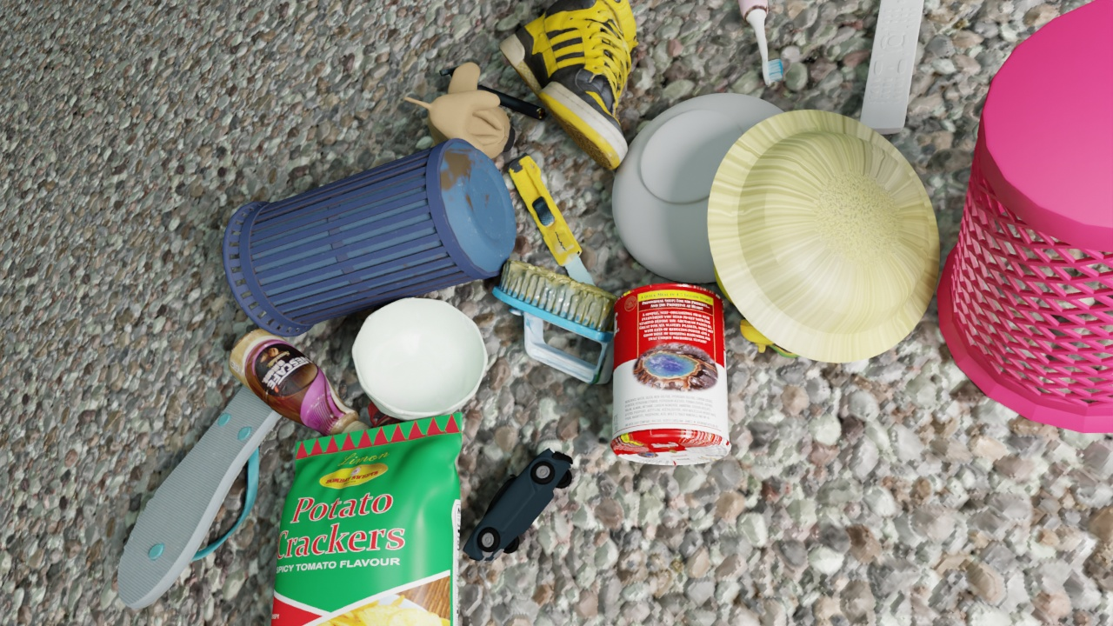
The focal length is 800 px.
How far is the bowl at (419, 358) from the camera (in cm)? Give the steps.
Edge pixels: (351, 357), (487, 357)
Physical span across the view ~ 12.2 cm
Apparent span = 487 - 351 = 136 px
Depth = focal length * physical span / apparent span = 800 * 12.2 / 136 = 71.8 cm
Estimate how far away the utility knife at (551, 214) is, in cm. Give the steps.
Edge pixels: (517, 157), (583, 283)
Physical span across the view ~ 13.5 cm
Apparent span = sqrt((583 - 517)**2 + (283 - 157)**2) = 142 px
Depth = focal length * physical span / apparent span = 800 * 13.5 / 142 = 76.1 cm
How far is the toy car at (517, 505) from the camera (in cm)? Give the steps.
Edge pixels: (561, 453), (474, 560)
Physical span across the view ~ 11.1 cm
Apparent span = sqrt((561 - 474)**2 + (560 - 453)**2) = 138 px
Depth = focal length * physical span / apparent span = 800 * 11.1 / 138 = 64.3 cm
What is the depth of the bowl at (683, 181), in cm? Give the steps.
Edge pixels: (733, 93), (660, 276)
Physical span across the view ~ 16.5 cm
Apparent span = sqrt((733 - 660)**2 + (276 - 93)**2) = 197 px
Depth = focal length * physical span / apparent span = 800 * 16.5 / 197 = 67.0 cm
